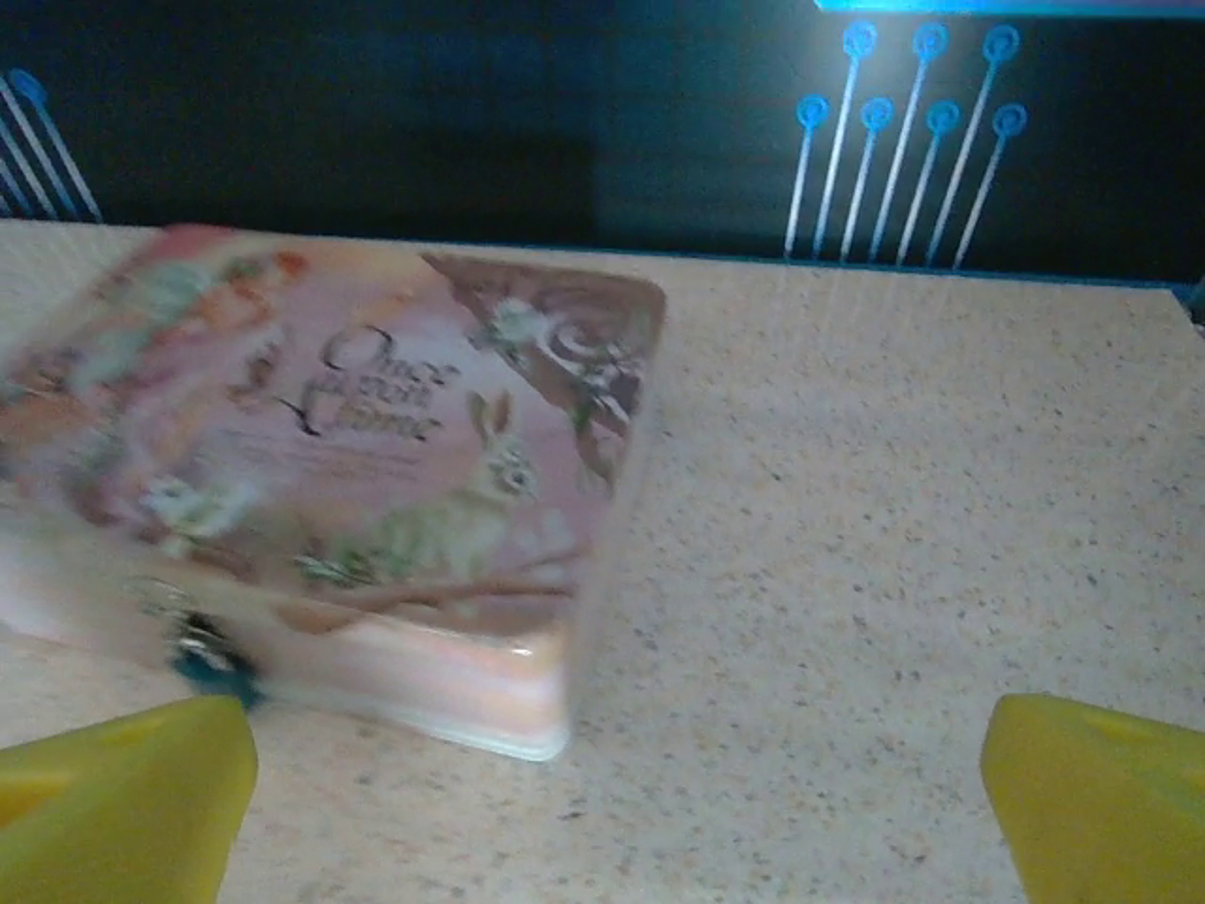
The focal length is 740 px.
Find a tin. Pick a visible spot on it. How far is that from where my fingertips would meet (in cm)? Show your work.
Where the fingertips would meet: pixel (616, 733), depth ≈ 9.3 cm
Tin: pixel (358, 452), depth ≈ 24.6 cm
Ahead = object depth - fingertip depth = 24.6 - 9.3 = 15.3 cm
Right of the fingertips ≈ -8.4 cm
Down from the fingertips ≈ -3.7 cm
Straight-line distance = √(ahead² + right² + down²) = √(15.3² + (-8.4)² + (-3.7)²) = 17.8 cm
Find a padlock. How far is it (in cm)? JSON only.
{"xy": [198, 652], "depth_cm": 23.6}
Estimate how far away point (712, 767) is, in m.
0.256
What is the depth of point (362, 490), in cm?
23.3
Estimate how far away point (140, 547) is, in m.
0.219
